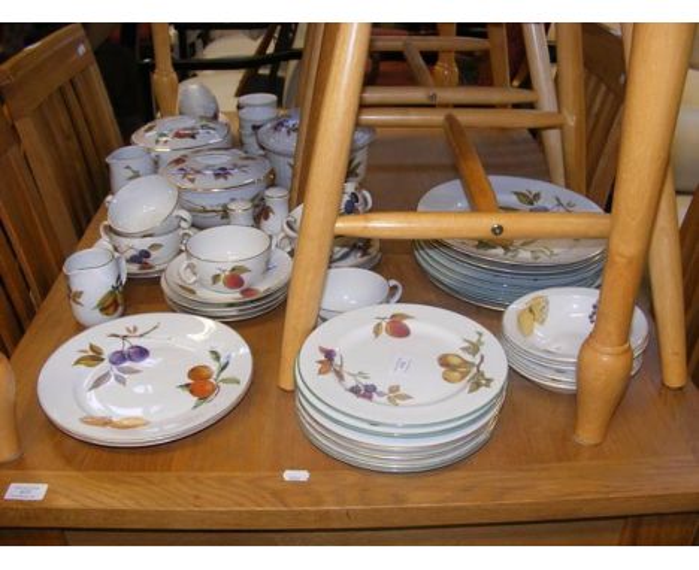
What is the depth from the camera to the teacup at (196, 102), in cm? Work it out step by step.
Opposite edges: (177, 103), (218, 103)
Physical span across the line of sight ≈ 8.2 cm
Apparent span = 218 - 177 = 41 px
Focal length ≈ 720 px
Distance from the camera = focal length · physical span / apparent span = 720 · 8.2 / 41 = 144.0 cm
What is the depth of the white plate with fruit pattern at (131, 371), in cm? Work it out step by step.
Opposite edges: (37, 393), (253, 366)
Physical span across the line of sight ≈ 22.9 cm
Apparent span = √((253 - 37)² + (393 - 366)²) = 218 px
Distance from the camera = focal length · physical span / apparent span = 720 · 22.9 / 218 = 75.6 cm
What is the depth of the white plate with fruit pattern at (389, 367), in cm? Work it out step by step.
Opposite edges: (295, 368), (508, 368)
Physical span across the line of sight ≈ 21.3 cm
Apparent span = 508 - 295 = 213 px
Distance from the camera = focal length · physical span / apparent span = 720 · 21.3 / 213 = 72.0 cm
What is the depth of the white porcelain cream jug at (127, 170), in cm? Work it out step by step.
Opposite edges: (108, 177), (153, 155)
Physical span across the line of sight ≈ 8.1 cm
Apparent span = √((153 - 108)² + (177 - 155)²) = 50 px
Distance from the camera = focal length · physical span / apparent span = 720 · 8.1 / 50 = 116.6 cm
